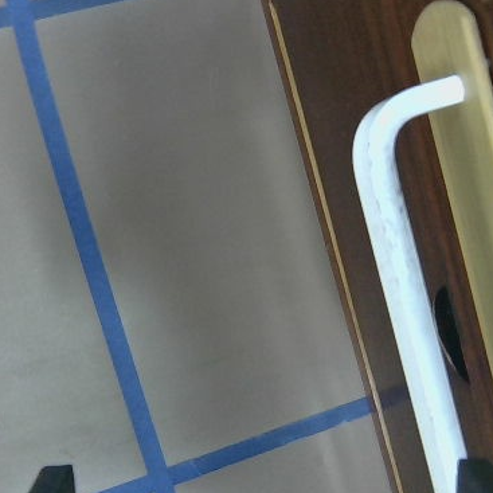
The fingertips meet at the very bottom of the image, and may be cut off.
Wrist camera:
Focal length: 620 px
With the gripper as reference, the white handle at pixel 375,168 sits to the right.
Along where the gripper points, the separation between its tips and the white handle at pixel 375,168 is 1.9 cm.
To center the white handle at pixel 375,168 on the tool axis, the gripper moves 3.2 cm right and 7.9 cm up.
